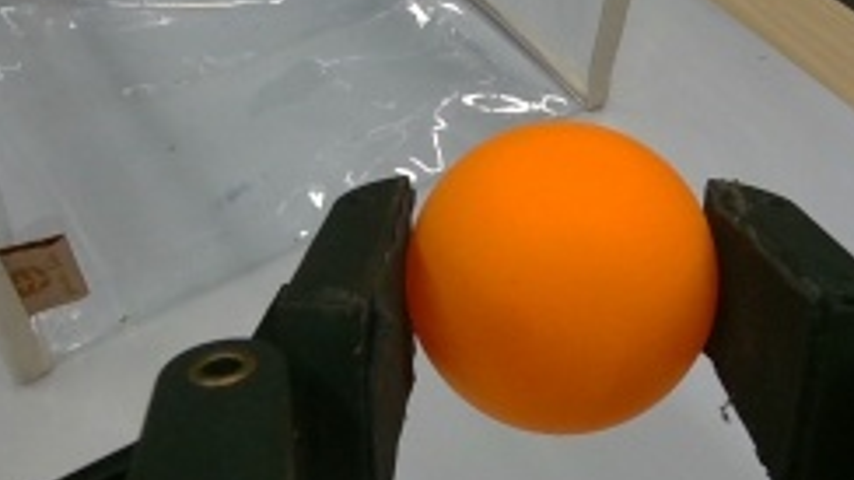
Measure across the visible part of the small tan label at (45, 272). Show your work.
True size: about 1.7 cm
Endpoints: (14, 286), (72, 260)
Size in the image = sqrt((72 - 14)^2 + (286 - 260)^2) = 64 px
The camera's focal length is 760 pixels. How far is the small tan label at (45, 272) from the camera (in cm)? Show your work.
Distance from the camera = focal length * true size / size in the image = 760 * 1.7 / 64 = 20.2 cm
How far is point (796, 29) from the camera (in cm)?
43.6
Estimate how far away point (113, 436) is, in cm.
23.5
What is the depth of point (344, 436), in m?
0.07
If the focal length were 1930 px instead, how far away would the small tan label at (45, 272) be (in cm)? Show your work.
Distance from the camera = focal length * true size / size in the image = 1930 * 1.7 / 64 = 51.3 cm
